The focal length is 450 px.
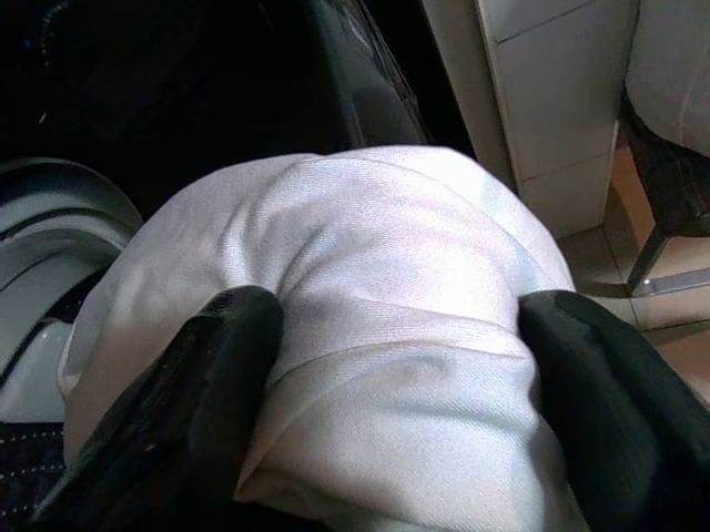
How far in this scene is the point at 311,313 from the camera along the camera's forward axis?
0.298 ft

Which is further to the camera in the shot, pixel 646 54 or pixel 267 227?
pixel 646 54

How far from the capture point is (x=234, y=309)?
0.09m

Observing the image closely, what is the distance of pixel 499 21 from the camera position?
41.3 cm

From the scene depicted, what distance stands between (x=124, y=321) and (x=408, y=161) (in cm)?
9.3

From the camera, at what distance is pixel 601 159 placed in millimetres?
663

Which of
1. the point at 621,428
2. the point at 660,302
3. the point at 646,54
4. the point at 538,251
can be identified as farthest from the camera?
the point at 660,302

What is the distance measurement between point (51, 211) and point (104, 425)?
35.6 centimetres

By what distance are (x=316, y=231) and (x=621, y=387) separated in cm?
6.5

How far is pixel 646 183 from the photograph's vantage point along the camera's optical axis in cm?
56.9

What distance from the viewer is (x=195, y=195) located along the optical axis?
0.431 feet

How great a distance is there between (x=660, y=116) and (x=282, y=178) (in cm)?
51.2

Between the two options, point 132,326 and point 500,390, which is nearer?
point 500,390

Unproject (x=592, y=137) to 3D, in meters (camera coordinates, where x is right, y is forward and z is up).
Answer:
(0.315, 0.602, 0.172)

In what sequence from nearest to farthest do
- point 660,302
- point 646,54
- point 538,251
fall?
point 538,251
point 646,54
point 660,302

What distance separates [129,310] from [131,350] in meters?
0.01

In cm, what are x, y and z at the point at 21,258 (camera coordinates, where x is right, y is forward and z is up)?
(-29.5, 39.1, 0.6)

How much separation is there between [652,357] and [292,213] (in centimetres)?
7.7

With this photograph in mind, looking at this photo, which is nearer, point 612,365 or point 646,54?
point 612,365

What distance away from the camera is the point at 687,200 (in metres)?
0.50

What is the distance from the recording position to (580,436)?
0.07 metres

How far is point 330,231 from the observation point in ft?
0.33

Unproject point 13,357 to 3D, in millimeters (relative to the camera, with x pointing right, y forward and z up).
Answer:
(-346, 450, -92)
